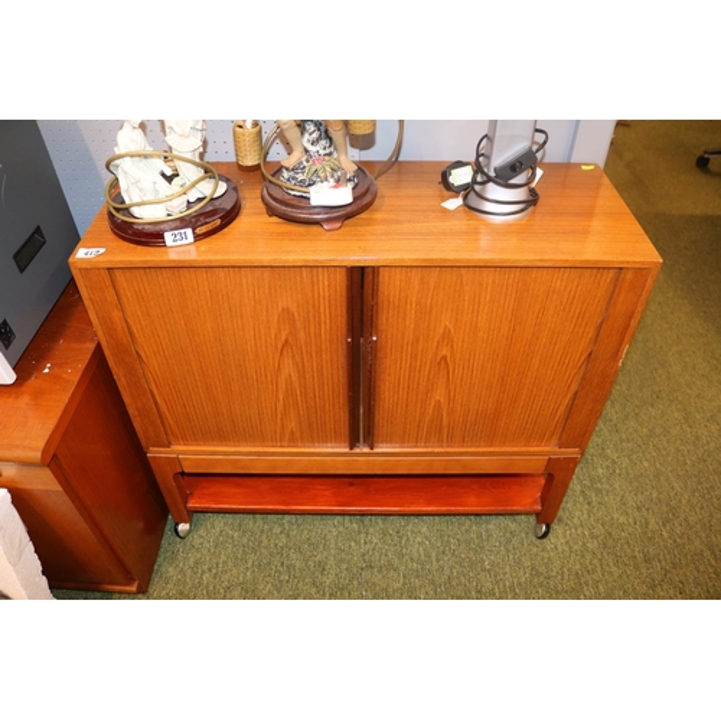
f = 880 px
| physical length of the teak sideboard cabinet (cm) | 91 |
